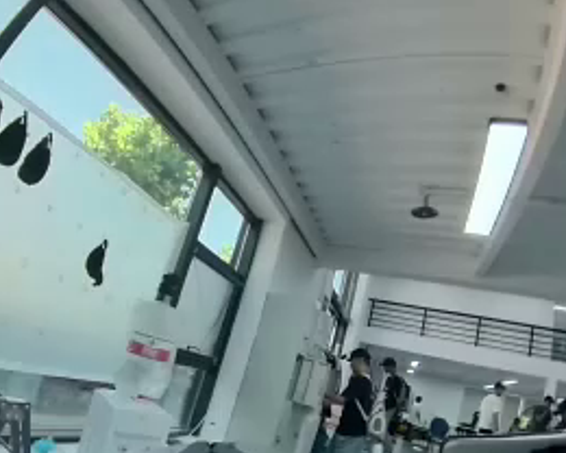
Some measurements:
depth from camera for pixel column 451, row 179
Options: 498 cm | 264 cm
264 cm
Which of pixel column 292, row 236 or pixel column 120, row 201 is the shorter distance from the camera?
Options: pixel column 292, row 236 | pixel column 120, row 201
pixel column 120, row 201
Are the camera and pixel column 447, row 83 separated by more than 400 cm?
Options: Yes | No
No
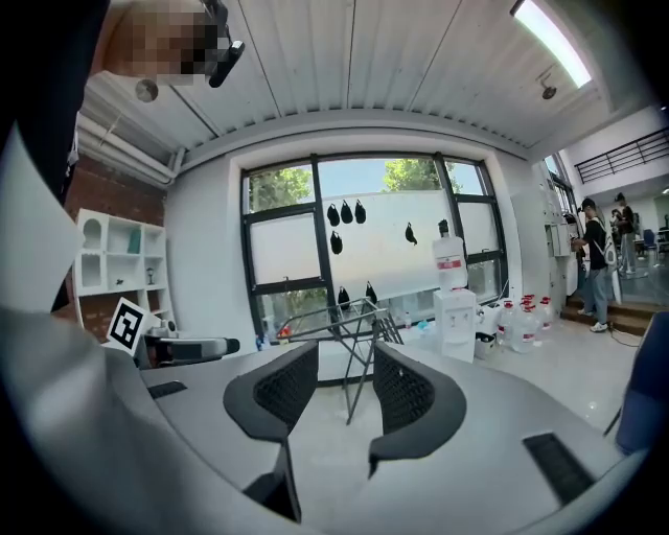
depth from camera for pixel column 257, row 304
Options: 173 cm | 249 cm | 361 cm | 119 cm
173 cm
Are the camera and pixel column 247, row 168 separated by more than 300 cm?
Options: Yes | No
No
